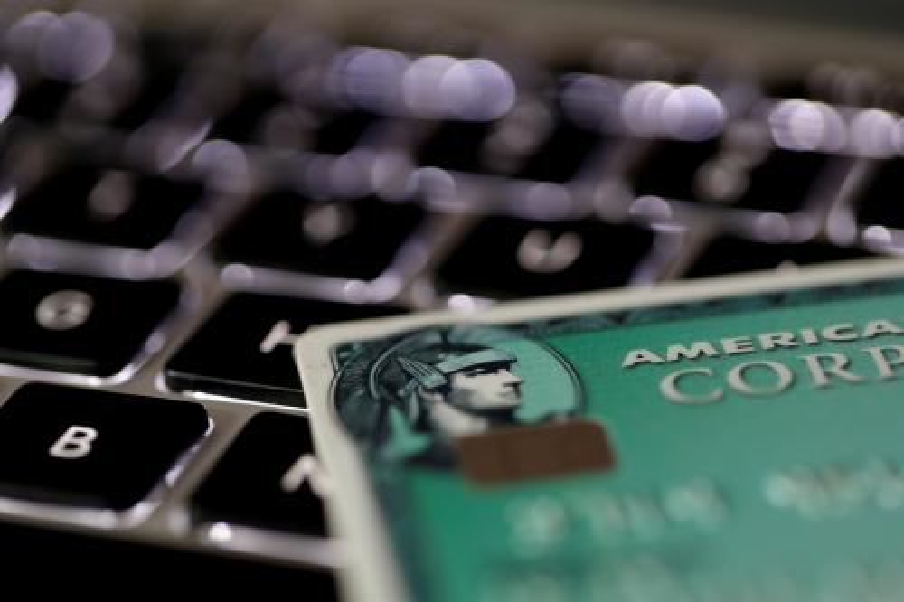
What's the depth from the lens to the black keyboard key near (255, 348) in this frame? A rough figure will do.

Close to 18 cm.

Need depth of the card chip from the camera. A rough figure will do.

Estimated at 16 cm.

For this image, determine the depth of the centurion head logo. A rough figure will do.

Close to 17 cm.

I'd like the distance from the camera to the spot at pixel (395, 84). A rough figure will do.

About 23 cm.

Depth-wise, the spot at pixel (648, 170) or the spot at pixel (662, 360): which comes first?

Looks like the spot at pixel (662, 360).

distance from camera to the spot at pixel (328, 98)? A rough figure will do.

The depth is 23 cm.

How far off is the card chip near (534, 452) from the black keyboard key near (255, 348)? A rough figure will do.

Around 3 cm, point to point.

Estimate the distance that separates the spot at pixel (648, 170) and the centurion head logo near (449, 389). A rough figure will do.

They're about 5 cm apart.

